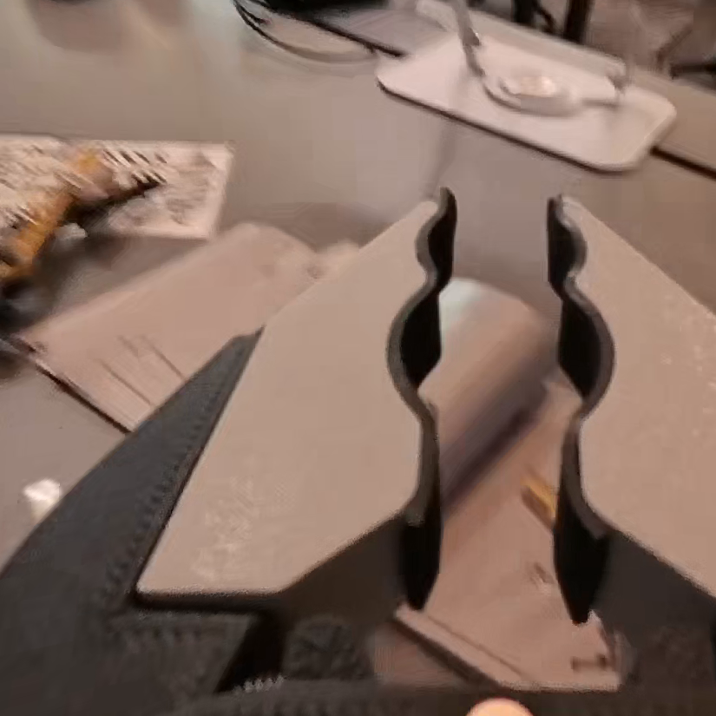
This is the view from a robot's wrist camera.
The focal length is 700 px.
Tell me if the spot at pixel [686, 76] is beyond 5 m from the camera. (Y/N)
N
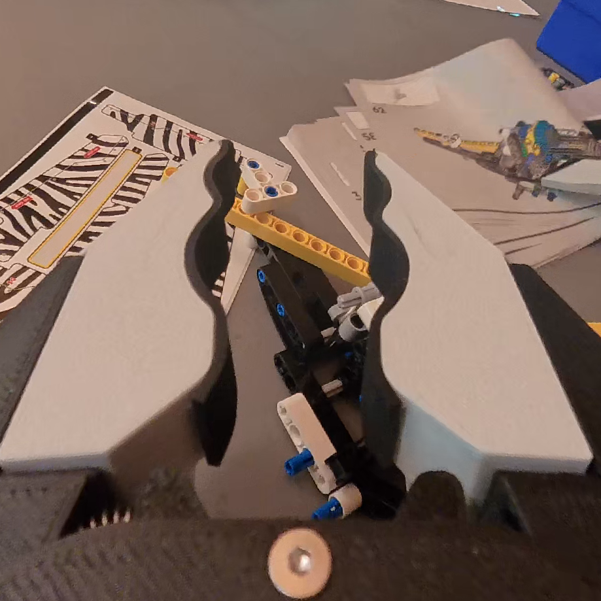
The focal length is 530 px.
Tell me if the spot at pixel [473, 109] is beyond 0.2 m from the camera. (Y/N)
Y
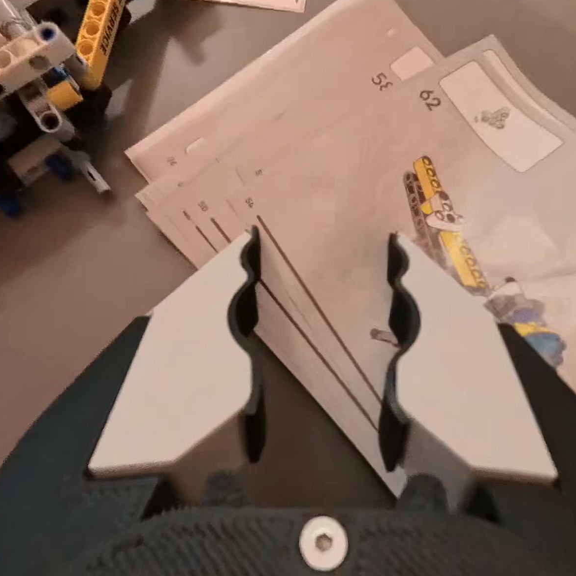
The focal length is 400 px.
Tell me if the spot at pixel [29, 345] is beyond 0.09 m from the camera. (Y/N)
Y
